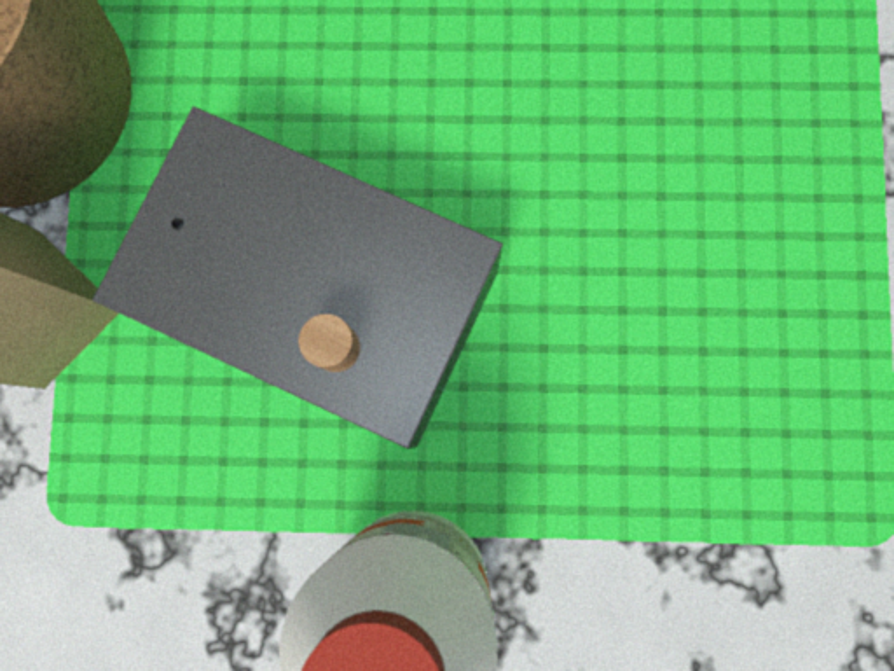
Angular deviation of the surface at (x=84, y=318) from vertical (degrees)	0
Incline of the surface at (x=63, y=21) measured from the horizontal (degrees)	88
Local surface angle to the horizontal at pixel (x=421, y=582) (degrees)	61
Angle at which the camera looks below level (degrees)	83
